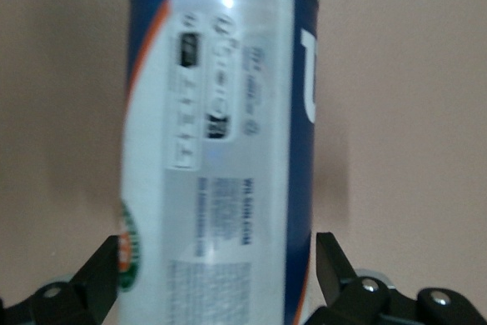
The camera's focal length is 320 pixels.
[INFO] jaw tip to the can distance: 3.2 inches
